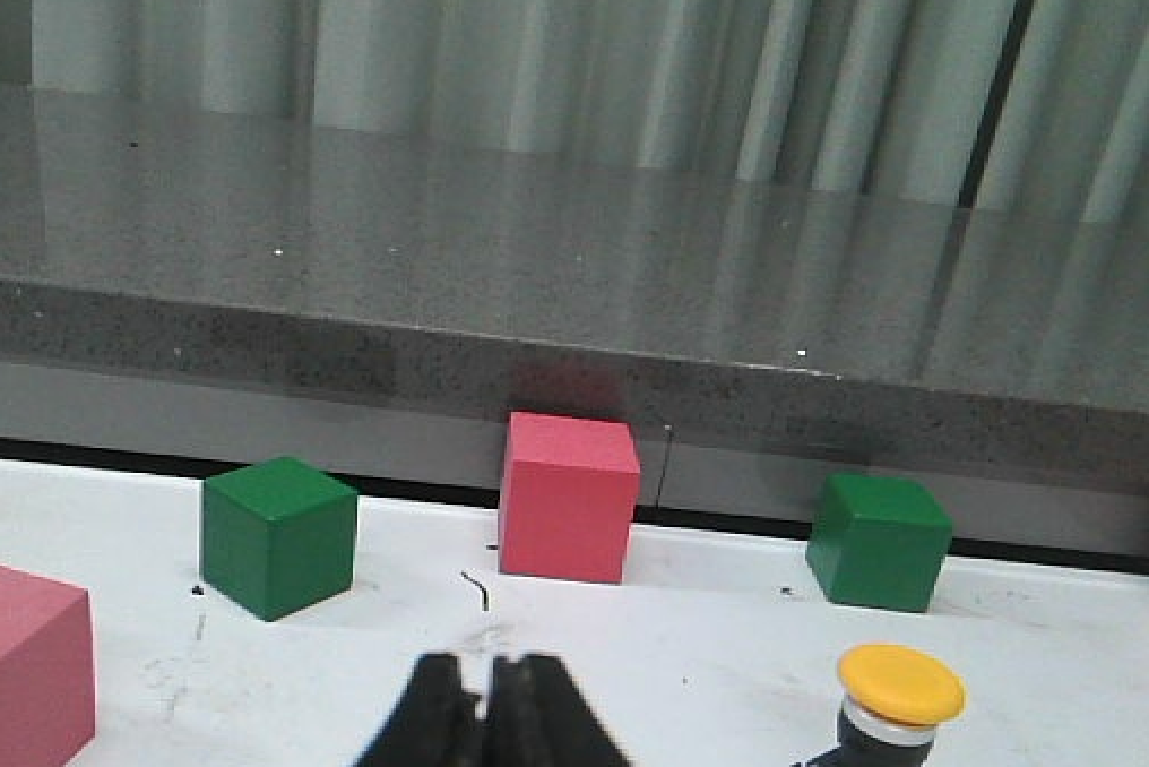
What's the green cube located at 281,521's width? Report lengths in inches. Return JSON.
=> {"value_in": 2.5}
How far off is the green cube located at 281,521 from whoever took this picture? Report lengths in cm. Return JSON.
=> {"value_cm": 44.8}
